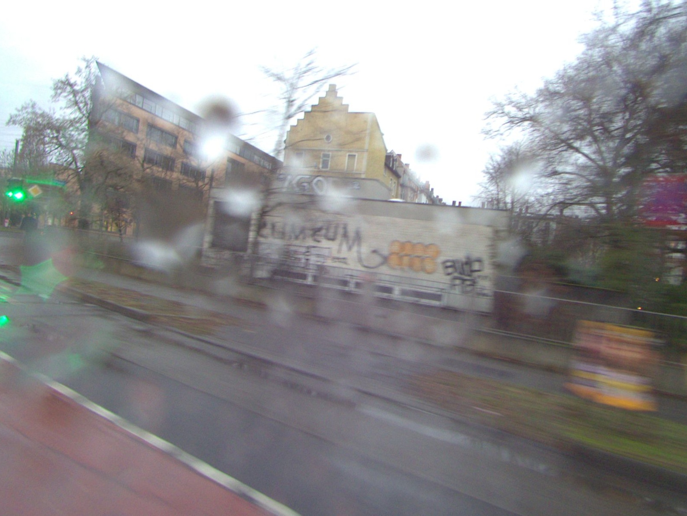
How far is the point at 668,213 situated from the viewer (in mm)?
4726

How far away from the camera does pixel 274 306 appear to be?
11561mm

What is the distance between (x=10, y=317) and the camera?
7.04 meters

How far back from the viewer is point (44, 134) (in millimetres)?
22164

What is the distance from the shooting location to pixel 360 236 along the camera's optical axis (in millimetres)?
24042

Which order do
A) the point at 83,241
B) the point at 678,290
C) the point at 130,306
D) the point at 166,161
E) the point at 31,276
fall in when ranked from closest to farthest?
the point at 130,306 → the point at 678,290 → the point at 31,276 → the point at 83,241 → the point at 166,161

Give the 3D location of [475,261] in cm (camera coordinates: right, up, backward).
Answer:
(681, -19, -2169)

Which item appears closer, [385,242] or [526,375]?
[526,375]

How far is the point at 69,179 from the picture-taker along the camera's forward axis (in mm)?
22818

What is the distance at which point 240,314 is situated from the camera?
1001 cm

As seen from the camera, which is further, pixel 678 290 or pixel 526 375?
pixel 678 290

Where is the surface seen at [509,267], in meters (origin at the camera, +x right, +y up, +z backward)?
(6.66, -0.36, -16.87)

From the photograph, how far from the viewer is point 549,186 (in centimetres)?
744

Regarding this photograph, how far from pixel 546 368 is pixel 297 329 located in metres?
5.07

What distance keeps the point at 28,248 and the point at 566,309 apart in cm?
2169

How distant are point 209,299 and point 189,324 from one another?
3846 millimetres

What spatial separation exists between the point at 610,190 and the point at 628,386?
15.7 feet

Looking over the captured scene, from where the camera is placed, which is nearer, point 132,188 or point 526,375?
point 526,375

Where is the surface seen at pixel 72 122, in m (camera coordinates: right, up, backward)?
(-13.16, 6.32, -20.92)

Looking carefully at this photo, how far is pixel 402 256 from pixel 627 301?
12.7 meters

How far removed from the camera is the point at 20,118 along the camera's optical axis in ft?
70.8

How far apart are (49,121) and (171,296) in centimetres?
1445

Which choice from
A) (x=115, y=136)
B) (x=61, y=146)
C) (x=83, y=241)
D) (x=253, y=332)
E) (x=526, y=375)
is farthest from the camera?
(x=115, y=136)
